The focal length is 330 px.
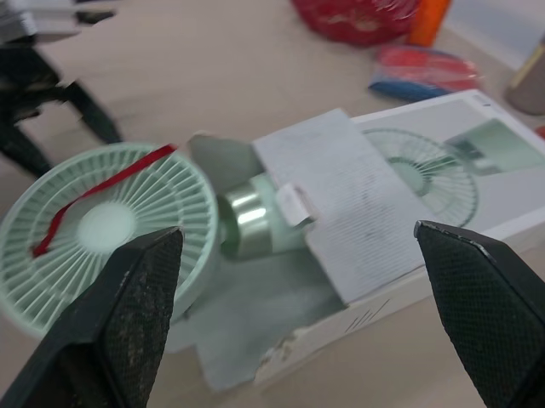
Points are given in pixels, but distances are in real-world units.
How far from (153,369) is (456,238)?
76 millimetres

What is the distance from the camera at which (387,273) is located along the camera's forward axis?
19.4 centimetres

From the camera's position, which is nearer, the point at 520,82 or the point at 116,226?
the point at 116,226

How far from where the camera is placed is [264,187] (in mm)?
233

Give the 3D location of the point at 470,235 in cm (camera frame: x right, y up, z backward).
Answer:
(4.7, -0.7, -7.9)

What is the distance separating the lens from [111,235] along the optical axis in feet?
0.658

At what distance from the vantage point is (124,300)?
0.061 meters

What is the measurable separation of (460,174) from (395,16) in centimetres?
30.3

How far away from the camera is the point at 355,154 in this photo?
0.255 metres

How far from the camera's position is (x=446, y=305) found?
0.276ft

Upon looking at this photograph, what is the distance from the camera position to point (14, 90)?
8.80 inches

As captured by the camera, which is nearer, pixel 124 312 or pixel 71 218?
pixel 124 312

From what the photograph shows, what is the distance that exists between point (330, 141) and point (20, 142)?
22.1 centimetres

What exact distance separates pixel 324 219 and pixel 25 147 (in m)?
0.211

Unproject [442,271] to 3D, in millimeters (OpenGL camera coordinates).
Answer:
(44, -17, -87)

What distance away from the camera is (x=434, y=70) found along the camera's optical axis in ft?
1.417

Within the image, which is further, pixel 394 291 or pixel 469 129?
pixel 469 129

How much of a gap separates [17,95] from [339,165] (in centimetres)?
23.1

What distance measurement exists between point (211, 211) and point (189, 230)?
18 mm

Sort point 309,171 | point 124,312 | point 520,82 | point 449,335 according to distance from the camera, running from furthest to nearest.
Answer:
point 520,82
point 309,171
point 449,335
point 124,312

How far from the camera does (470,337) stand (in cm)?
7.4

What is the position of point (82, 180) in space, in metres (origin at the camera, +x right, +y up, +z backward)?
(-0.127, 0.017, -0.220)

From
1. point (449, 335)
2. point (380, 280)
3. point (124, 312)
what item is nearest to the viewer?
point (124, 312)
